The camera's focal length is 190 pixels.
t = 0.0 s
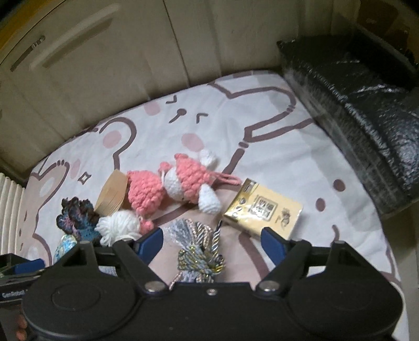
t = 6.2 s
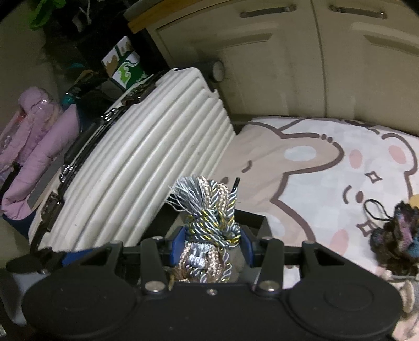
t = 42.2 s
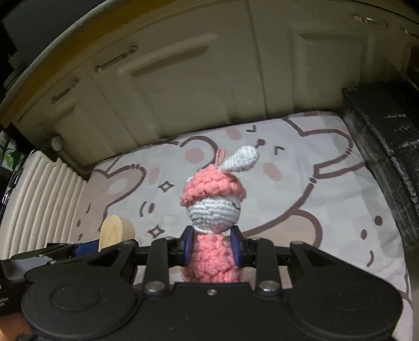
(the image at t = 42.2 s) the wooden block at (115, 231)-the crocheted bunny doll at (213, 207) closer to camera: The crocheted bunny doll
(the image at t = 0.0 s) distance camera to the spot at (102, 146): 34.1 centimetres
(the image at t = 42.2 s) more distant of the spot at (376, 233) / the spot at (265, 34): The spot at (265, 34)
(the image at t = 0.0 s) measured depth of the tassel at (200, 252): 18.3 centimetres
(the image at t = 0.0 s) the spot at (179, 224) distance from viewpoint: 19.9 centimetres
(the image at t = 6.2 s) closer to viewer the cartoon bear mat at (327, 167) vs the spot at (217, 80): The cartoon bear mat at (327, 167)
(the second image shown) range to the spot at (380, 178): 25.0 centimetres
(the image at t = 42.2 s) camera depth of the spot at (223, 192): 13.7 centimetres
